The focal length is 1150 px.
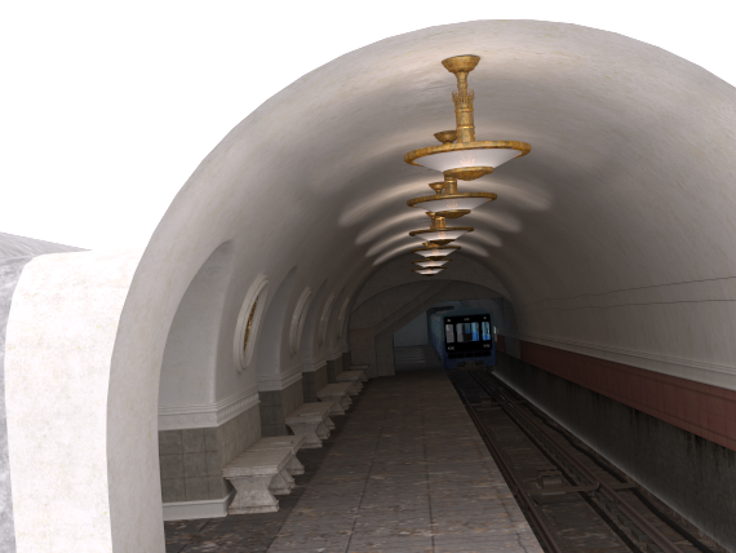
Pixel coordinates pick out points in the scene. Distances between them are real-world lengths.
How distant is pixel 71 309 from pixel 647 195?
6227 millimetres

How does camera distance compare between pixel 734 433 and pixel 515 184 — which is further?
pixel 515 184

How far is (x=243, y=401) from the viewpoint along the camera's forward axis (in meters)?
14.3

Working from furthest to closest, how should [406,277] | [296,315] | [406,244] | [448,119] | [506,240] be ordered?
[406,277] → [406,244] → [506,240] → [296,315] → [448,119]

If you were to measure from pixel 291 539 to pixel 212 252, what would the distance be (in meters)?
2.92

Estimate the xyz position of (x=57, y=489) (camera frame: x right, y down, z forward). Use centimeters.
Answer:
(-262, 179, 963)

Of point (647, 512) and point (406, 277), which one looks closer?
point (647, 512)

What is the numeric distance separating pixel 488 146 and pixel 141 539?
400 cm

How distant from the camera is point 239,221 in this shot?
10.7 m

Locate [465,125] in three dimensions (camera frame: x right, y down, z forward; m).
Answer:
(0.77, -1.18, 9.05)

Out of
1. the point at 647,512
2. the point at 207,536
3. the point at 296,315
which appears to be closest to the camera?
the point at 207,536

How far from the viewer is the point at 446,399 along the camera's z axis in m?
26.4

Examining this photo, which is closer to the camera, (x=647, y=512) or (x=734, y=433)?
(x=734, y=433)

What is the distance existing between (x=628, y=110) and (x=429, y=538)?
13.6ft

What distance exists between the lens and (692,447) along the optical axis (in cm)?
1469

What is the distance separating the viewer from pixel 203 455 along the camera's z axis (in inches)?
484

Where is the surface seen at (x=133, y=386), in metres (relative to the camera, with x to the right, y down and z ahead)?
(-1.78, 0.84, 8.71)

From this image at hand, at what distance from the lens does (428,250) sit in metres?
22.0

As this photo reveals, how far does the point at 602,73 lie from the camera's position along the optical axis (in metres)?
9.07

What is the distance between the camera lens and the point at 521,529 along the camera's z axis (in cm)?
1035

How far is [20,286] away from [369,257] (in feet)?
61.5

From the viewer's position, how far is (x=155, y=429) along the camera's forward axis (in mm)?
9488

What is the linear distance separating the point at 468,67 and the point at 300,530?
481cm
